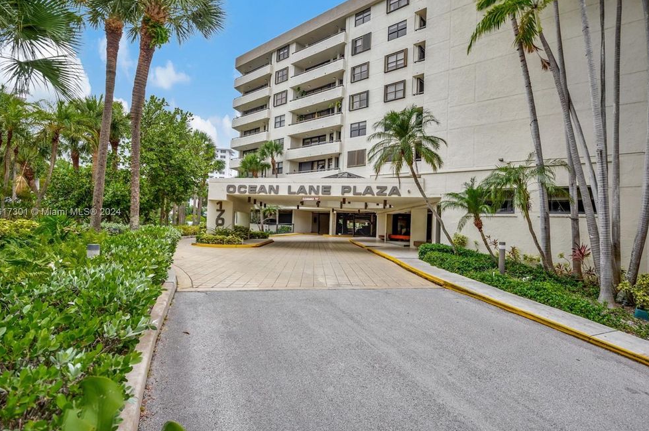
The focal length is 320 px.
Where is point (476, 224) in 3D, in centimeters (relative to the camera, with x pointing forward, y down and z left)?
(1134, 31, -544)

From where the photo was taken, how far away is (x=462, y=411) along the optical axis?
2988 mm

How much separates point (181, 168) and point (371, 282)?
15295 mm

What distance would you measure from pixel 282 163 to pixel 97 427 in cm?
3128

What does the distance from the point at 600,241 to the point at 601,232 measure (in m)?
0.23

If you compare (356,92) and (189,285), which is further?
(356,92)

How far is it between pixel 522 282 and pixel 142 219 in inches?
800

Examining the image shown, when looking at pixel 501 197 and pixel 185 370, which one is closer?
pixel 185 370

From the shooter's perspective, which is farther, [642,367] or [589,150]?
[589,150]

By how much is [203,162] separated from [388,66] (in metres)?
15.2

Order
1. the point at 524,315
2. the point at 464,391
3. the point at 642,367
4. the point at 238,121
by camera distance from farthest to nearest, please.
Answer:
the point at 238,121
the point at 524,315
the point at 642,367
the point at 464,391

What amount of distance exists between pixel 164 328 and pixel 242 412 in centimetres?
254

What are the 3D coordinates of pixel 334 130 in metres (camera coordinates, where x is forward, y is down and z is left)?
(28.40, -7.49, -0.91)

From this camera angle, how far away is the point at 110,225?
14.8 metres

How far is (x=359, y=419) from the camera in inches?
111

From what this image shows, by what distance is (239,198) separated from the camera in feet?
69.5

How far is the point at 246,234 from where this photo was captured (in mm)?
21557

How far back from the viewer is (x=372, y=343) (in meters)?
4.49

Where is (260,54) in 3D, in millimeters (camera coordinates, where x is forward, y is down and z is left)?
(34765, -17294, 6792)

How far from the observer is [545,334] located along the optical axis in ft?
17.3

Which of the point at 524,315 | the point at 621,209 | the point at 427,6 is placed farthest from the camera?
the point at 427,6

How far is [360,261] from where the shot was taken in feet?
43.7

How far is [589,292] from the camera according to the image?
28.6ft
